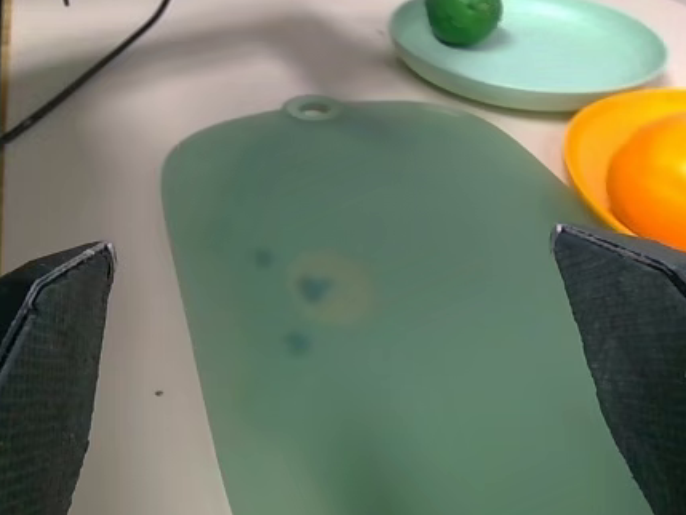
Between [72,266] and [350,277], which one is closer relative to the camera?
[72,266]

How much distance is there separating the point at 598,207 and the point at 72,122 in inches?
11.91

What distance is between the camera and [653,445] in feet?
0.272

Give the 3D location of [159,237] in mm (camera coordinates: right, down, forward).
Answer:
(-90, -10, 302)

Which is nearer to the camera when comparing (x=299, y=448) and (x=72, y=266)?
(x=72, y=266)

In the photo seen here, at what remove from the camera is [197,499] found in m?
0.207

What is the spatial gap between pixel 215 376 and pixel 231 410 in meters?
0.017

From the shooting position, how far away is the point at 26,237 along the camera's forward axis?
0.296 meters

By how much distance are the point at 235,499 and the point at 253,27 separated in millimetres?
396

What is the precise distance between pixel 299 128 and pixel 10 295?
0.326m

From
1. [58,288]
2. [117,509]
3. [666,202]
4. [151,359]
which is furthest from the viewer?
[666,202]

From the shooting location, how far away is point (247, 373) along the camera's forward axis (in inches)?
9.67

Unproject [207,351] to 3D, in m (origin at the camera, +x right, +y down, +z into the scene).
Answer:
(-0.055, 0.037, 0.252)

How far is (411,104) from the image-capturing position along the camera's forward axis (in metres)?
0.417

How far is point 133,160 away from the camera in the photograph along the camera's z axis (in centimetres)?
34.9

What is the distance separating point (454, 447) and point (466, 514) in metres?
0.024

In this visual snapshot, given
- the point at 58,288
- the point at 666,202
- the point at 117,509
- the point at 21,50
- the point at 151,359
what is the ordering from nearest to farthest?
the point at 58,288 → the point at 117,509 → the point at 151,359 → the point at 666,202 → the point at 21,50

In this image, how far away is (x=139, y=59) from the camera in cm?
44.3

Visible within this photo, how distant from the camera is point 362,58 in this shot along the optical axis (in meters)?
0.471

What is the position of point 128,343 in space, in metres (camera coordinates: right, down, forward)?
(-0.088, 0.035, 0.253)

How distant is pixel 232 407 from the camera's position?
0.234 metres

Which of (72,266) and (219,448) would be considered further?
(219,448)

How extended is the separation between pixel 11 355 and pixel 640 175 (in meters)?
0.301
